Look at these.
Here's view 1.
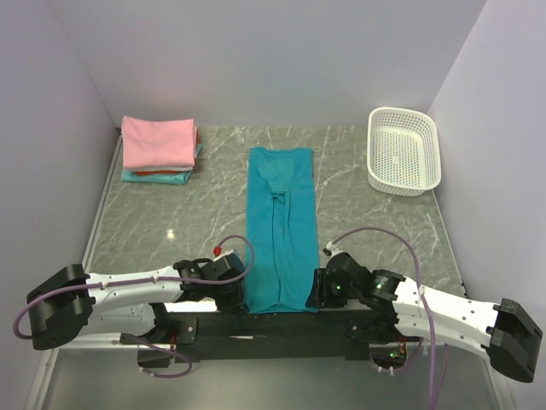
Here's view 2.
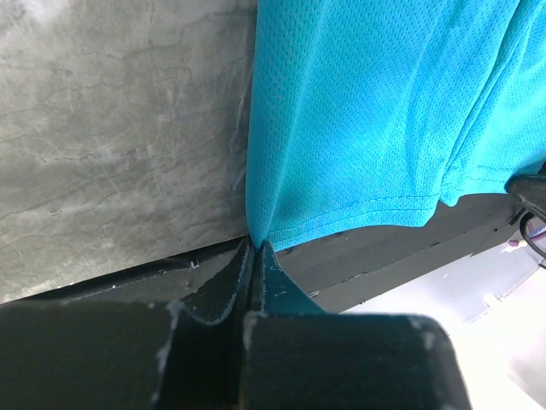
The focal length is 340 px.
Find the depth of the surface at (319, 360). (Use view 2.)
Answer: Approximately 3.0 centimeters
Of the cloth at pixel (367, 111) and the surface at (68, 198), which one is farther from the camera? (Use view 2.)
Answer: The cloth at pixel (367, 111)
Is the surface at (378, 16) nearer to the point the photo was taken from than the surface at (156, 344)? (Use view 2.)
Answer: Nope
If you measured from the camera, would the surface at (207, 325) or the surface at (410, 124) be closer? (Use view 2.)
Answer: The surface at (207, 325)
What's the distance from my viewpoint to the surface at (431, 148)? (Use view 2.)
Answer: Approximately 15.2 centimeters
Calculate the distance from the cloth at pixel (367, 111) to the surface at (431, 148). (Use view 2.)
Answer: Approximately 4.7 centimeters
